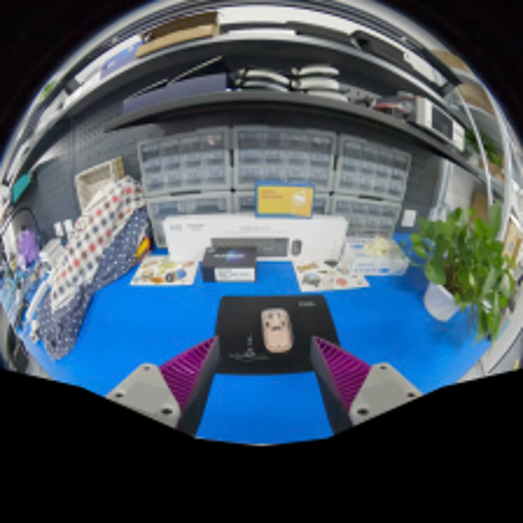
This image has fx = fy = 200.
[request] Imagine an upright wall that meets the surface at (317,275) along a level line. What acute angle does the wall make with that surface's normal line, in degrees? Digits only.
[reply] 1
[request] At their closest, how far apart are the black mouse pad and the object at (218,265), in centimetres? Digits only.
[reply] 5.5
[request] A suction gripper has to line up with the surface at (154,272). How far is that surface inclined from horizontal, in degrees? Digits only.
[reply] 2
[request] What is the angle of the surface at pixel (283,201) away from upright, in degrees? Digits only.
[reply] 1
